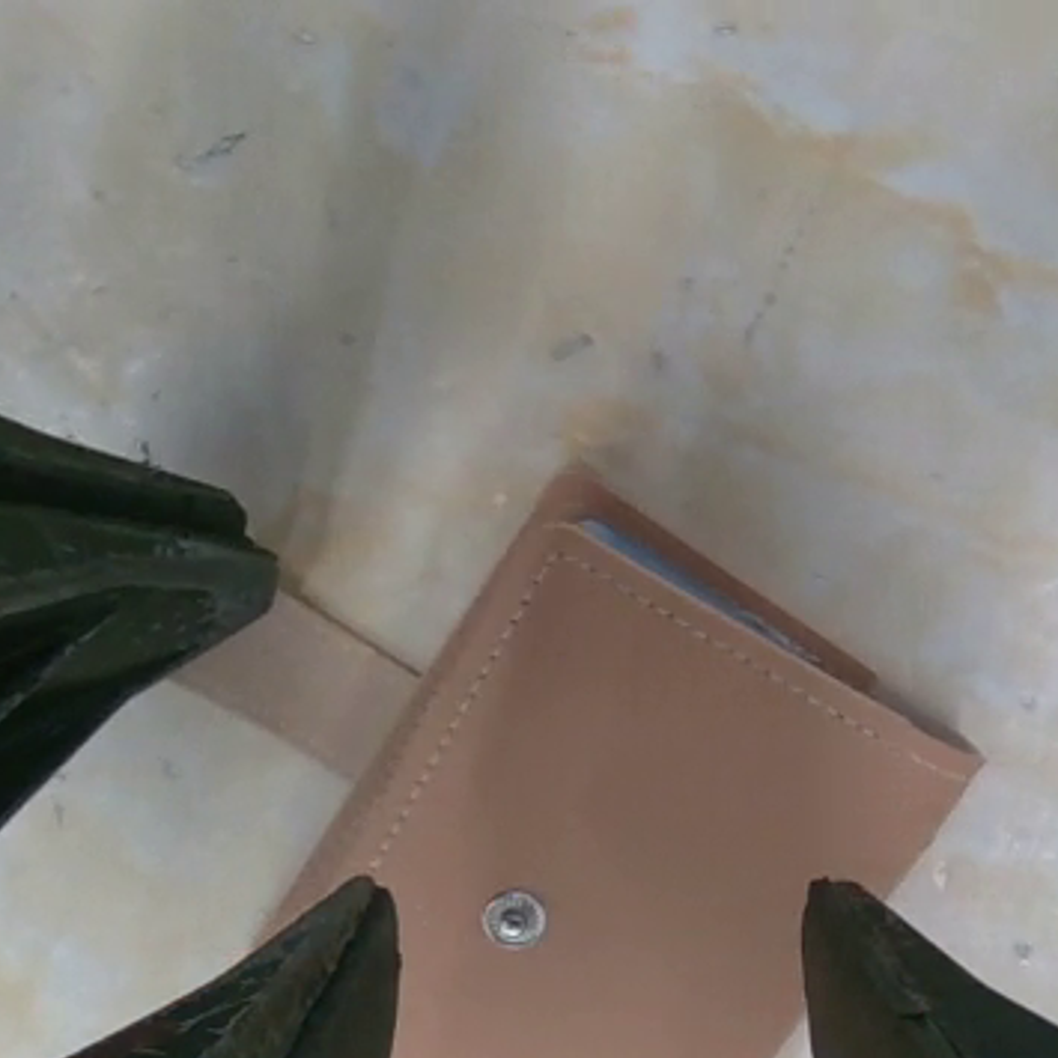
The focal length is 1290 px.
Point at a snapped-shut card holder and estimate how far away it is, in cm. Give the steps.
Position in the image: (651, 767)
Edges: (377, 759), (783, 1042)
Size in the image = √((783 − 377)² + (1042 − 759)²) = 495 px
Actual size ≈ 7.5 cm
Depth = focal length × actual size ÷ size in the image = 1290 × 7.5 ÷ 495 = 19.5 cm
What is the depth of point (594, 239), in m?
0.19
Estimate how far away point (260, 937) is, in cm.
21.9
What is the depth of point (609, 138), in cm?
18.8
